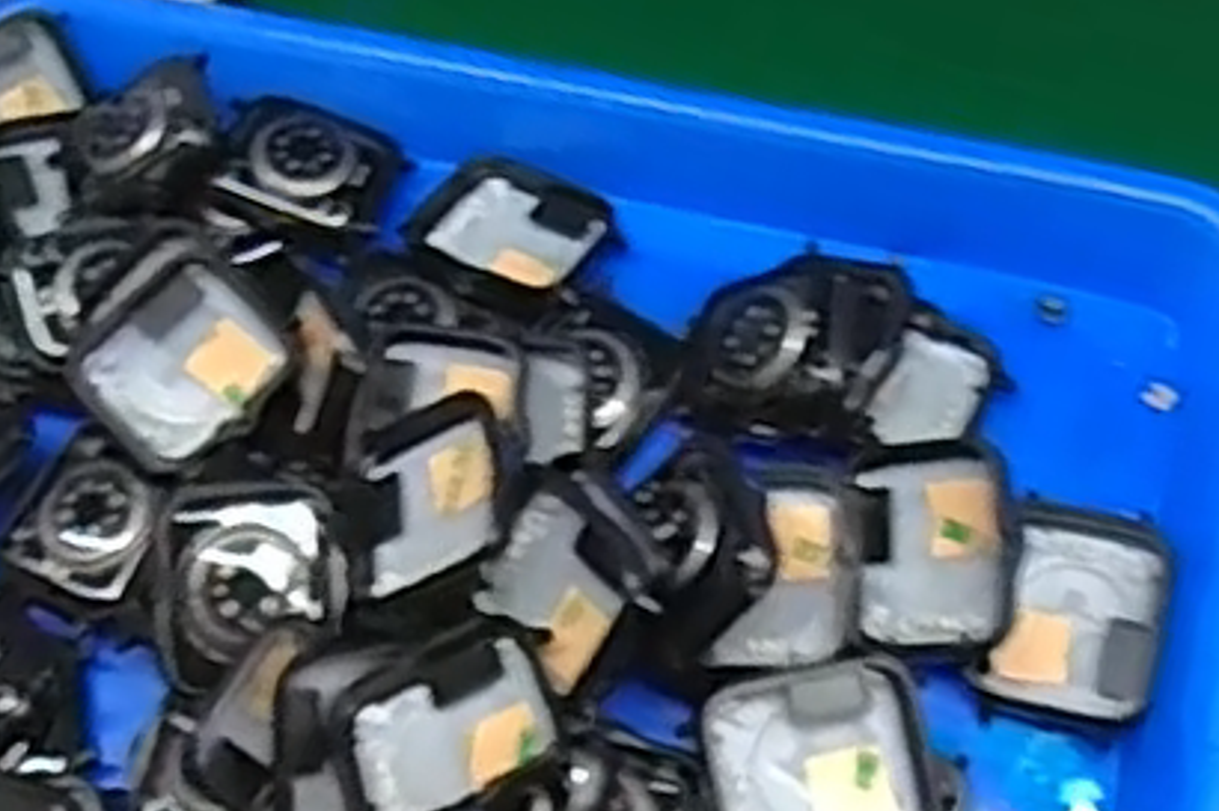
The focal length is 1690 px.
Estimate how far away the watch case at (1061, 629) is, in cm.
33.8
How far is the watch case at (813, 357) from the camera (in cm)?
36.5
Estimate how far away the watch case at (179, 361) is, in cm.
37.7
